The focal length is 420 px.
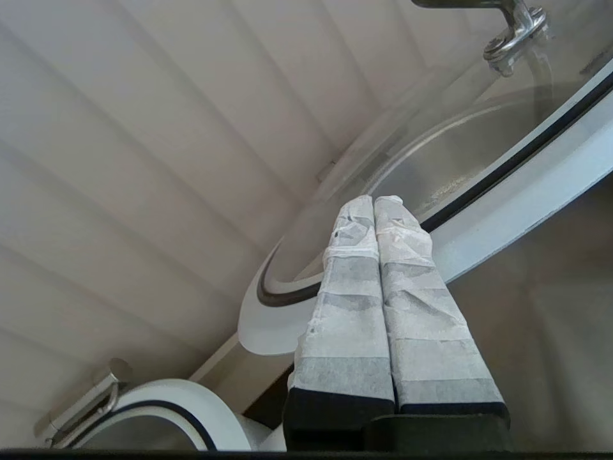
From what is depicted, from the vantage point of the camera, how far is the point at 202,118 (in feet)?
1.36

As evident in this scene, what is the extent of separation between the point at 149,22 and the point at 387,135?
0.24 m

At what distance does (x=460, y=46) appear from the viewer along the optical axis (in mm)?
506

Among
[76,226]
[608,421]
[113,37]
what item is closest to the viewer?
[608,421]

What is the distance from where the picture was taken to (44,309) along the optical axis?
438mm

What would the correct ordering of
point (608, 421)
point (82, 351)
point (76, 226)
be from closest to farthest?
point (608, 421), point (76, 226), point (82, 351)

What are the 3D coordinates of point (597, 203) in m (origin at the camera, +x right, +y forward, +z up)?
(0.262, 0.355, 0.024)

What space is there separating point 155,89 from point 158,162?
0.07 m

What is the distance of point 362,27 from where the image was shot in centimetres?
44.0

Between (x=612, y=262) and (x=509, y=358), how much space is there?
0.383ft

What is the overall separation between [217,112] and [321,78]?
11.8 centimetres

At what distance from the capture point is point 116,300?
46.8 centimetres

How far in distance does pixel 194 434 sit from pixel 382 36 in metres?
0.43

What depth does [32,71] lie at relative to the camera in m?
0.34

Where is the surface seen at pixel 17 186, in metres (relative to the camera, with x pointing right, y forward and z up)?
(-0.245, 0.373, 0.037)

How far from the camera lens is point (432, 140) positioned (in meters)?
0.41

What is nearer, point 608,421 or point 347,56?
point 608,421

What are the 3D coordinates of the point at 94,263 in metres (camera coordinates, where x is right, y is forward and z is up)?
(-0.213, 0.437, -0.034)

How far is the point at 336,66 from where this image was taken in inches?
17.84

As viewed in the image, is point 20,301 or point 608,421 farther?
point 20,301

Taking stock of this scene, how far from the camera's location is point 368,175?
0.42 metres

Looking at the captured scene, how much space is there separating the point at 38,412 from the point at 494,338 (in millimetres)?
499

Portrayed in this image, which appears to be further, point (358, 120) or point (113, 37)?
point (358, 120)
